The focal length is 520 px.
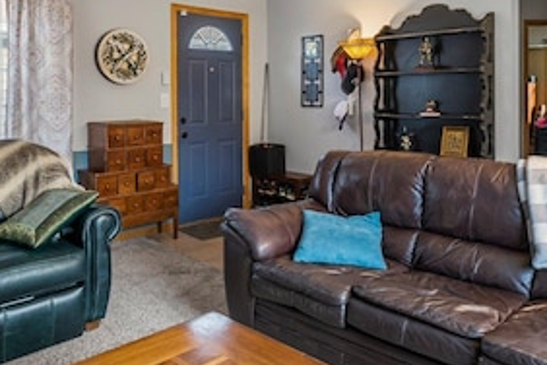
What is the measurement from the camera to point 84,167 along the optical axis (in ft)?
14.7

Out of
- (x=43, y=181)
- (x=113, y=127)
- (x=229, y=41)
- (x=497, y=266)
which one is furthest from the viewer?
(x=229, y=41)

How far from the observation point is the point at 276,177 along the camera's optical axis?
541 centimetres

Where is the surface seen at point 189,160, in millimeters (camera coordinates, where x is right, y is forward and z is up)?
(-851, 5279, 255)

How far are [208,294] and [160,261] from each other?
0.81 m

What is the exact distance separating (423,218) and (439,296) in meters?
0.66

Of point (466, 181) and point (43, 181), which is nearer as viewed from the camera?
point (466, 181)

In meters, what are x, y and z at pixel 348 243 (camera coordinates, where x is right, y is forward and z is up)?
(0.38, 2.71, -0.29)

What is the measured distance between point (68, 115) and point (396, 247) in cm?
286

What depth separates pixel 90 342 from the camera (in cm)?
284

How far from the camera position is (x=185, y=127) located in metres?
5.18

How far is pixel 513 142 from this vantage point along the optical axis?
13.2ft

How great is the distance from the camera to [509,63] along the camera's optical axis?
3957 millimetres

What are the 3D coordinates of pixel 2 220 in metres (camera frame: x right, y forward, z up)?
(-1.54, 3.03, -0.19)

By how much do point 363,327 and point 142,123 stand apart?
9.38 ft

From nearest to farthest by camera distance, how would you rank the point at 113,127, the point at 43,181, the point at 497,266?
1. the point at 497,266
2. the point at 43,181
3. the point at 113,127

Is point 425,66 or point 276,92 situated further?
point 276,92

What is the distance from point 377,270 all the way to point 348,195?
0.60 m

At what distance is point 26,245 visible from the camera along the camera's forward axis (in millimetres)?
2783

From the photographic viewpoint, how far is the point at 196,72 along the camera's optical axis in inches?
204

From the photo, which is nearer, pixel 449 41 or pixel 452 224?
pixel 452 224

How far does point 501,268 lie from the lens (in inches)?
94.7

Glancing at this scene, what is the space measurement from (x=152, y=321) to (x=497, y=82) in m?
3.02
